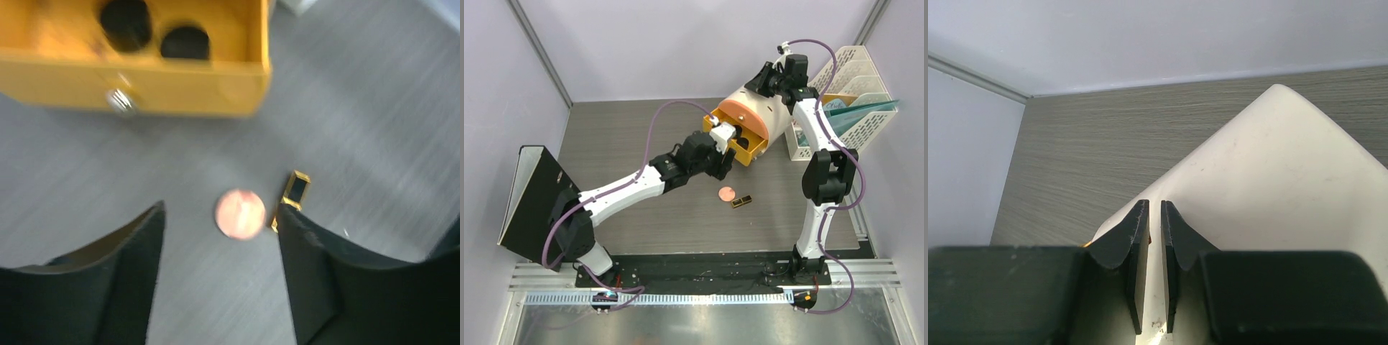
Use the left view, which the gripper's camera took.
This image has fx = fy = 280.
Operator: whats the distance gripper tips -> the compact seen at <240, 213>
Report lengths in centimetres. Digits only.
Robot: 18.7
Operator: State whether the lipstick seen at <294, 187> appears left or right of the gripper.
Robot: right
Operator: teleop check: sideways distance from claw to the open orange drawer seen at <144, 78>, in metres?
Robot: left by 0.058
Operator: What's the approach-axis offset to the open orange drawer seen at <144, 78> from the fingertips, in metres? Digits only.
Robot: 0.102
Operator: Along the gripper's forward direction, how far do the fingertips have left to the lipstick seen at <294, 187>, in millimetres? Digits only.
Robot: 119
